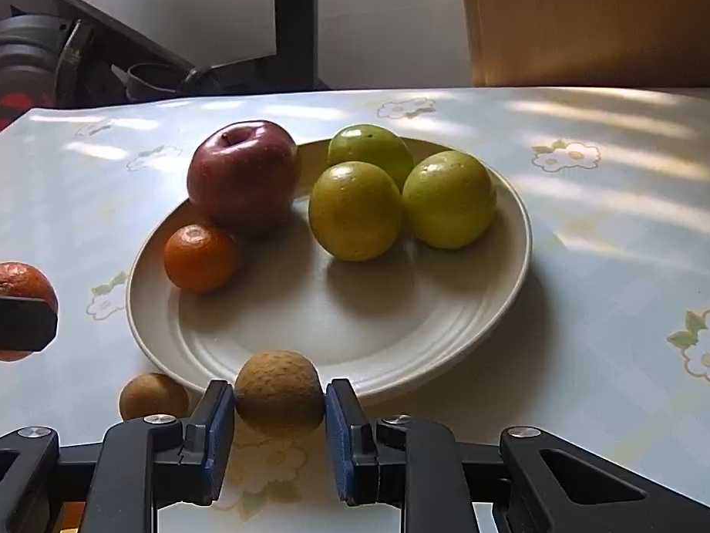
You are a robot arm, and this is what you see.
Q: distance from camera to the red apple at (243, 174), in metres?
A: 0.291 m
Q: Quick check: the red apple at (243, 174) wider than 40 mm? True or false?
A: True
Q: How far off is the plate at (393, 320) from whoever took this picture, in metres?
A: 0.255 m
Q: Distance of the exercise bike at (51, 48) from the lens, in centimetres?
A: 95.2 cm
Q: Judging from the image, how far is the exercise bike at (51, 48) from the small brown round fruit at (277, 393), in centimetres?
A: 100.6 cm
